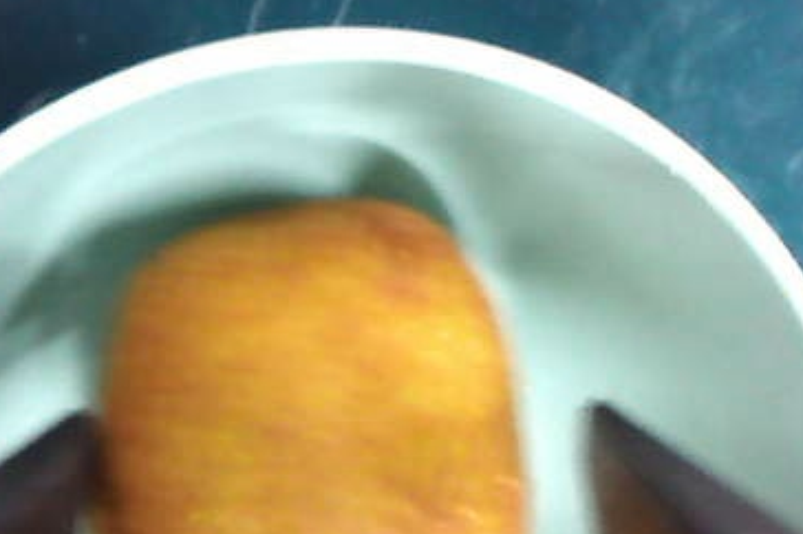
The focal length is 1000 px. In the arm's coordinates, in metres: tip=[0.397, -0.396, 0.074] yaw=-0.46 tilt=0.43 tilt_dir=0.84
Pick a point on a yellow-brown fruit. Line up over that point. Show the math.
Yellow-brown fruit: at (314, 460)
Where the gripper would land: (349, 433)
Error right in the picture ≈ -0.004 m
Error up in the picture ≈ -0.002 m
Picture right, in the arm's axes = (cos(yaw), sin(yaw)) = (cos(-0.46), sin(-0.46)) = (0.896, -0.444)
Picture up, in the arm's axes = (-sin(yaw), cos(yaw)) = (0.444, 0.896)
Move = error right · picture right + error up · picture up = -0.004 · (0.896, -0.444) + (-0.002) · (0.444, 0.896) = (-0.004, 0.000) m
Goal = tip + move = (0.397, -0.396) + (-0.004, 0.000) = (0.393, -0.396) m
Length of the move = √((-0.004)² + 0.000²) = 0.004 m
Lined up before the move (within 0.02 m)? 0.004 < 0.02, so yes
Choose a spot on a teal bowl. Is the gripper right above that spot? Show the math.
Teal bowl: at (722, 325)
Where the gripper would land: (349, 433)
Error right in the picture ≈ 0.047 m
Error up in the picture ≈ 0.013 m
Picture right, in the arm's axes = (cos(yaw), sin(yaw)) = (cos(-0.46), sin(-0.46)) = (0.896, -0.444)
Picture up, in the arm's axes = (-sin(yaw), cos(yaw)) = (0.444, 0.896)
Move = error right · picture right + error up · picture up = 0.047 · (0.896, -0.444) + 0.013 · (0.444, 0.896) = (0.048, -0.009) m
Goal = tip + move = (0.397, -0.396) + (0.048, -0.009) = (0.445, -0.405) m
Length of the move = √(0.048² + (-0.009)²) = 0.049 m
Lined up (within 0.02 m)? 0.049 ≥ 0.02, so no
